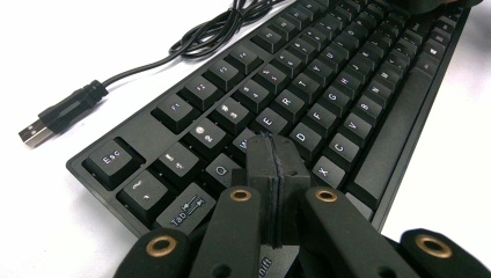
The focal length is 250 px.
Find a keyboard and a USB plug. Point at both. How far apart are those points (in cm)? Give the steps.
Keyboard: pixel (325, 80), depth ≈ 15.9 cm
USB plug: pixel (60, 116), depth ≈ 12.9 cm
Gap in the image plane ≈ 14.8 cm
Depth gap = 15.9 − 12.9 = 3.0 cm
Distance = √(gap in the image plane² + depth gap²) = √(14.8² + 3.0²) = 15.1 cm
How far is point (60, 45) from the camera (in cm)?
16.7
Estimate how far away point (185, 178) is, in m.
0.111
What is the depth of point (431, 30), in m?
0.222
